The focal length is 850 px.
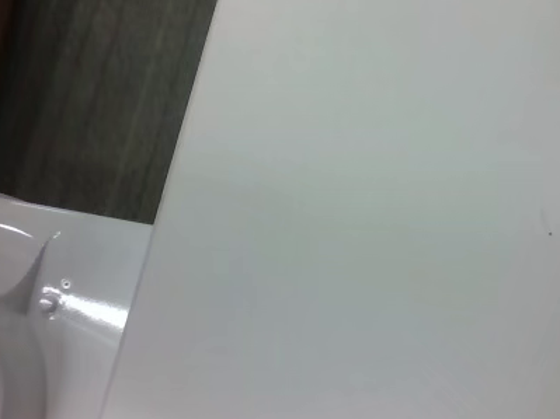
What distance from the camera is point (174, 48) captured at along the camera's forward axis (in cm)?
104.9

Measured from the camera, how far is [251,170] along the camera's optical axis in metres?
0.233

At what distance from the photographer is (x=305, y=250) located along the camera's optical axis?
0.224 m

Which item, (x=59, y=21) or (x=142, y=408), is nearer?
(x=142, y=408)

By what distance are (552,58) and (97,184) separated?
0.821 m

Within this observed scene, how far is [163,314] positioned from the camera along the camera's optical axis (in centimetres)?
22.3

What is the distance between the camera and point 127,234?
0.708 m

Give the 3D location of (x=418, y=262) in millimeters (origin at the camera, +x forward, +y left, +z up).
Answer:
(220, -36, -14)

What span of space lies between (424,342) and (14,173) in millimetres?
882

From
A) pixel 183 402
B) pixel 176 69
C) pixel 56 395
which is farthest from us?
pixel 176 69

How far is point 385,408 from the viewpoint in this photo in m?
0.210

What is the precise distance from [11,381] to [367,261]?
0.512 metres

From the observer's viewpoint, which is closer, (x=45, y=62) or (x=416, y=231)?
(x=416, y=231)

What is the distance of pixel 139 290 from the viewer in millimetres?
226

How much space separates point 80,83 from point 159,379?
87.9 cm

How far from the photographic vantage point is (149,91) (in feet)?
3.394

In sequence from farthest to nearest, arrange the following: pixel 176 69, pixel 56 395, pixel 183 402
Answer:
1. pixel 176 69
2. pixel 56 395
3. pixel 183 402

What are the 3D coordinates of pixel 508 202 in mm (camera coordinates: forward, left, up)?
(223, -61, 2)

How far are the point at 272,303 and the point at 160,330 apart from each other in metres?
0.030

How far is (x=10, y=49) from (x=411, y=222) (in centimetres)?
94.7

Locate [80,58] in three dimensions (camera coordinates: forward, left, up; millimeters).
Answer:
(1061, 242, 185)

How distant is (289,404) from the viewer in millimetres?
213
